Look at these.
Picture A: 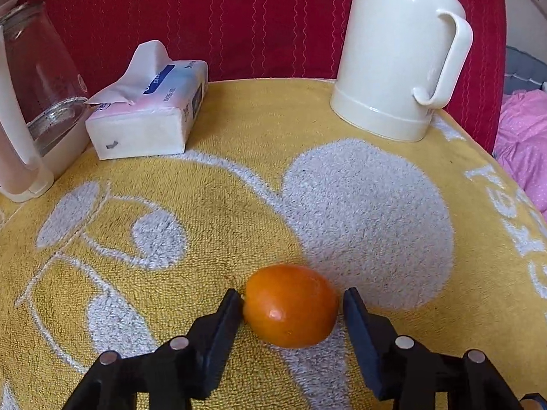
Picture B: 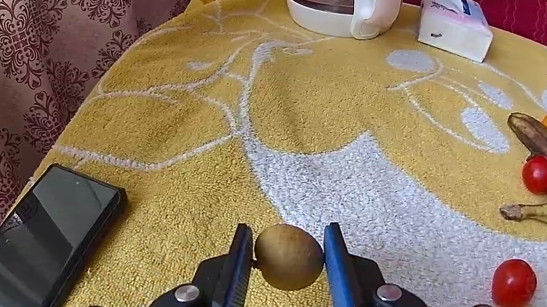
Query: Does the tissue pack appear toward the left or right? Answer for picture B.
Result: right
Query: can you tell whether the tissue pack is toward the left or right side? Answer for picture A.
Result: left
